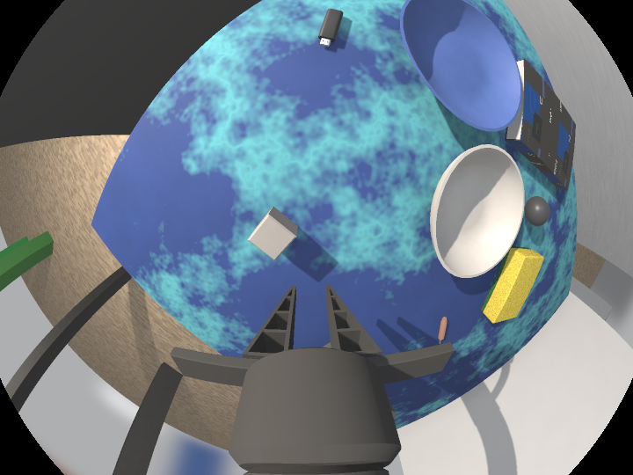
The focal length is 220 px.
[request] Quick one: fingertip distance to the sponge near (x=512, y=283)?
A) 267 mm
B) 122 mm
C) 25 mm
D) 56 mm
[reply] A) 267 mm
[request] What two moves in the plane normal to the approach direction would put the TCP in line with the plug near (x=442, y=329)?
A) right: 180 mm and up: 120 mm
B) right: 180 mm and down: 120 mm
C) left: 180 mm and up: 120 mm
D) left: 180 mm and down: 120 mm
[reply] B) right: 180 mm and down: 120 mm
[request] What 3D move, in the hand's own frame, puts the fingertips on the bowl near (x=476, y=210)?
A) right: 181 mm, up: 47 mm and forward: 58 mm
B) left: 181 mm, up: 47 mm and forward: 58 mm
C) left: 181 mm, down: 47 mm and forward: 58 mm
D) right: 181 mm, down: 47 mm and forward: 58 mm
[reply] A) right: 181 mm, up: 47 mm and forward: 58 mm
